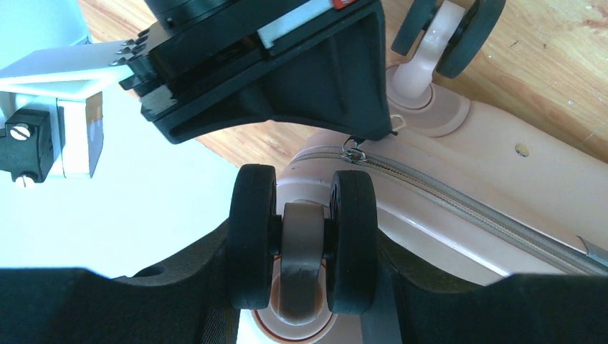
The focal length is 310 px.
In terms of distance to the camera, between the spot at x=533, y=112 and the spot at x=49, y=254 the larger belongs to the spot at x=49, y=254.
The spot at x=34, y=251 and the spot at x=533, y=112 sit about 660 mm from each other.
Of the spot at x=565, y=126 and the spot at x=34, y=251, the lower depth value goes to the spot at x=565, y=126.
